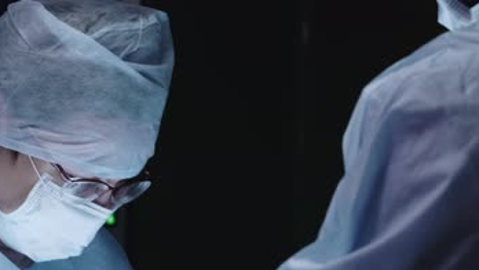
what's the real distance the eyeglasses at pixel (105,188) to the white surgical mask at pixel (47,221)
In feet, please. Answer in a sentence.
A straight line from the eyeglasses at pixel (105,188) to the white surgical mask at pixel (47,221) would be 0.2 feet long.
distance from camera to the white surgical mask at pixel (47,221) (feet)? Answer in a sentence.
The white surgical mask at pixel (47,221) is at a depth of 4.7 feet.
